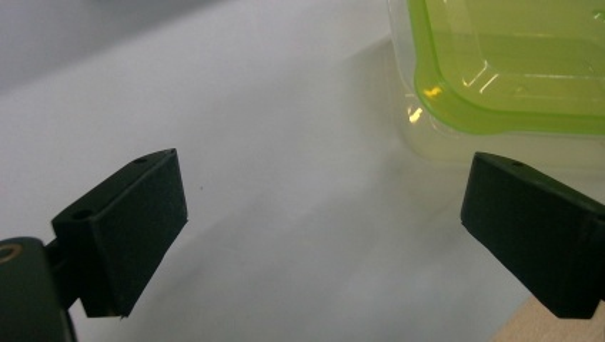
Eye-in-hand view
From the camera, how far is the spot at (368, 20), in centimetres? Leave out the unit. 17.8
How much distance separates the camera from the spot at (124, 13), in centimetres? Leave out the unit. 16.8
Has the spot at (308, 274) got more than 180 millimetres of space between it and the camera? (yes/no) no
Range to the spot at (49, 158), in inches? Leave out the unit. 5.2
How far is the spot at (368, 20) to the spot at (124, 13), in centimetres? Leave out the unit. 13.6
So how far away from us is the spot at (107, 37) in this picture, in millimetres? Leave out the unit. 161
